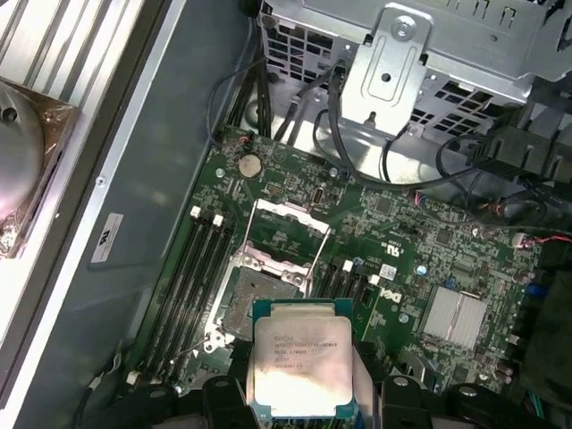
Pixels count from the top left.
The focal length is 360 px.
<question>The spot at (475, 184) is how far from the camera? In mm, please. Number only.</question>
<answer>304</answer>
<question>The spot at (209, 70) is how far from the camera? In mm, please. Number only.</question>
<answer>257</answer>
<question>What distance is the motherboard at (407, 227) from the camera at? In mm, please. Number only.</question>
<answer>309</answer>
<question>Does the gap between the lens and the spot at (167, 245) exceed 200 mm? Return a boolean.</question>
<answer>True</answer>
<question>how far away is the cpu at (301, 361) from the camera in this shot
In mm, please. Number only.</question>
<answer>155</answer>
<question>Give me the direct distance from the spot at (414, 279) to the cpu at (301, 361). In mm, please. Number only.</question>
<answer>186</answer>
